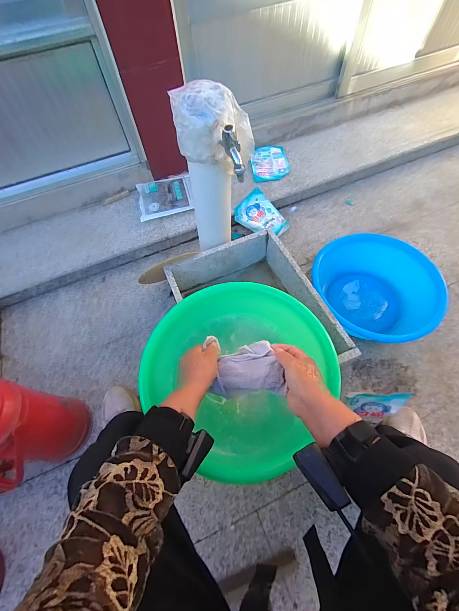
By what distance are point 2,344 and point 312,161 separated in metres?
1.360

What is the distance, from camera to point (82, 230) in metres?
1.038

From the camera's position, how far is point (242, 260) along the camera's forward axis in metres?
0.931

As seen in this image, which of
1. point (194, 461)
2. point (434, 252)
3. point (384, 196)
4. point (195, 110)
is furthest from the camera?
point (384, 196)

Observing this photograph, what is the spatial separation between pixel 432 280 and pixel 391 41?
104.9cm

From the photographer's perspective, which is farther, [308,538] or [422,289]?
[422,289]

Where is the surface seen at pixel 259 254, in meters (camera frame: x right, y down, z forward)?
(0.102, -0.175, 0.940)

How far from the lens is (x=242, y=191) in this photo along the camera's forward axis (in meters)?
1.106

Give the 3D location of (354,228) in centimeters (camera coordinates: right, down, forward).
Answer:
(49.7, -30.5, 108.9)

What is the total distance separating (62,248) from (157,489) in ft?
3.186

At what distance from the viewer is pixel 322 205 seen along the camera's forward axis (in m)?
1.173

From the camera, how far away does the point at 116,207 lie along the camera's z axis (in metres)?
1.089

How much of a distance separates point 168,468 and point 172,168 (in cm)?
111.4

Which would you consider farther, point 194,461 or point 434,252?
point 434,252

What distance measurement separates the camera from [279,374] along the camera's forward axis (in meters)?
0.462

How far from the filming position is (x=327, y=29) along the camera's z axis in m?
1.015

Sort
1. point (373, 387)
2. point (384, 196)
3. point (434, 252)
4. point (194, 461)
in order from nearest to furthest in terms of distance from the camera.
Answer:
point (194, 461)
point (373, 387)
point (434, 252)
point (384, 196)

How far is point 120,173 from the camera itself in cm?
106.1

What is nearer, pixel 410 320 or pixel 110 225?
pixel 410 320

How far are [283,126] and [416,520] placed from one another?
1.363m

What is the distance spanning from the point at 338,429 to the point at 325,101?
4.519 feet

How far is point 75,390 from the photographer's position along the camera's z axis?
83.4 centimetres

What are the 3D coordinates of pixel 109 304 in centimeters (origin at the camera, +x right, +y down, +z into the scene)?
(-42.2, -0.3, 97.1)
